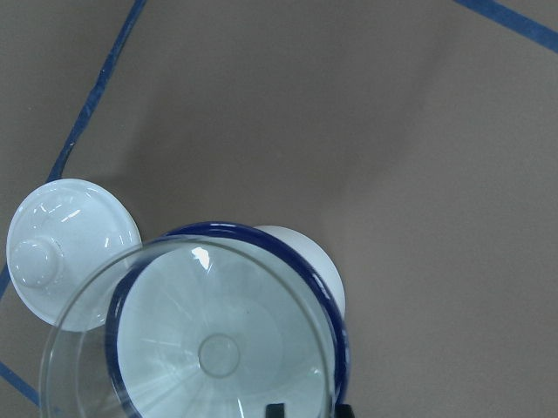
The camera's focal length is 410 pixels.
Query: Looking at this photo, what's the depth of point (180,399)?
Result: 18.9 cm, roughly.
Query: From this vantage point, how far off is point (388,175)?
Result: Its depth is about 25.0 cm.
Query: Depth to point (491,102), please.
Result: Depth: 23.5 cm.
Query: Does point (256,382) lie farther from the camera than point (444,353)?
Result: No
